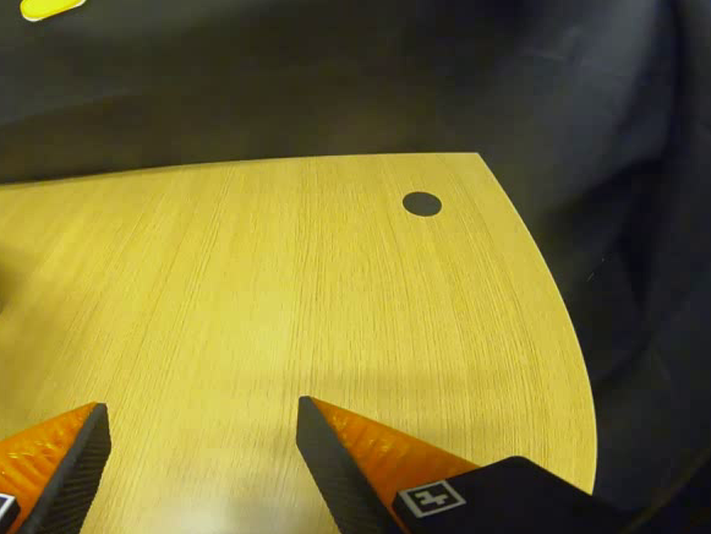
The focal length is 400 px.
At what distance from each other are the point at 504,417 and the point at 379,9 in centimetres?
55.2

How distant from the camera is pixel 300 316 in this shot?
41.4 centimetres

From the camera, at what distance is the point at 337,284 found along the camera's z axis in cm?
44.9

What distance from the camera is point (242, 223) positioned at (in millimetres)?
518

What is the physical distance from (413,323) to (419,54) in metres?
0.41

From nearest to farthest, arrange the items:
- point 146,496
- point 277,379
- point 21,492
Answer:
point 21,492 < point 146,496 < point 277,379

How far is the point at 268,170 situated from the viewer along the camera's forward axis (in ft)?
2.03

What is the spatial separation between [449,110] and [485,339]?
401mm

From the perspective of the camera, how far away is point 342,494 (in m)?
0.10

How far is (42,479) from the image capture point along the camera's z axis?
6.7cm

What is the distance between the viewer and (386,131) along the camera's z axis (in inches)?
23.92

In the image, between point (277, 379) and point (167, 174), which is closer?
point (277, 379)

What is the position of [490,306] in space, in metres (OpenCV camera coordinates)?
(0.160, 0.052, 0.437)

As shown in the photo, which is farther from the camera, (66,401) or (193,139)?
(193,139)

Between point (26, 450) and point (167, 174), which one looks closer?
point (26, 450)

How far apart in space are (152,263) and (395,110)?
447 mm

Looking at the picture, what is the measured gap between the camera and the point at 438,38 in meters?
0.47

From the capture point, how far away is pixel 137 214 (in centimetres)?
51.9

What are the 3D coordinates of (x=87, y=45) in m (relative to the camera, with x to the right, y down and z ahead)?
(-0.348, -0.364, 0.374)

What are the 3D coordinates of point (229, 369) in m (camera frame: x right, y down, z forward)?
(-0.116, 0.116, 0.358)

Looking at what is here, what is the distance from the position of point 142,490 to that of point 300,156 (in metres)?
0.58

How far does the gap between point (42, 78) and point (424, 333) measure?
0.67 m

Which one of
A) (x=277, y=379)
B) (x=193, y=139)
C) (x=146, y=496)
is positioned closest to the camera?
(x=146, y=496)
